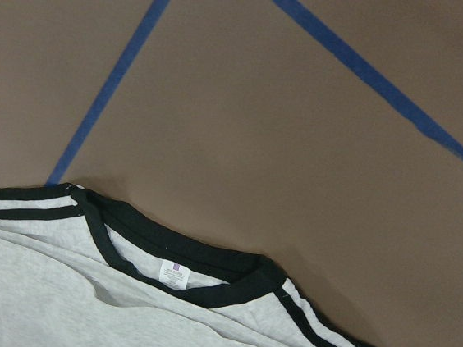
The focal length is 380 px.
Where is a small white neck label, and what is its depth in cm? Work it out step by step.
Pixel: (174, 275)
Endpoints: (160, 272), (187, 279)
Span in the image = √((187 - 160)² + (279 - 272)²) = 28 px
Real span ≈ 2.4 cm
Distance = focal length · real span / span in the image = 380 · 2.4 / 28 = 32.6 cm
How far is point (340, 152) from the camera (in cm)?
26.1
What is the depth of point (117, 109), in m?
0.295
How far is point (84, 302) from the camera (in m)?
0.362
